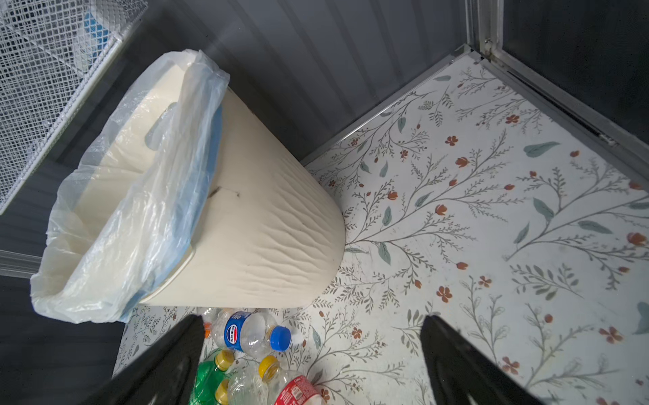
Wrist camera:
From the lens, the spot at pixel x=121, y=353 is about 66.6 cm away.
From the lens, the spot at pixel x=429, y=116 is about 38.9 cm away.
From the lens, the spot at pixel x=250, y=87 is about 41.5 cm away.
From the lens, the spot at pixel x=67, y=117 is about 26.7 cm away.
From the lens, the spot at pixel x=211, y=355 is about 46.3 cm away.
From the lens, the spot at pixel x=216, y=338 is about 39.7 cm away.
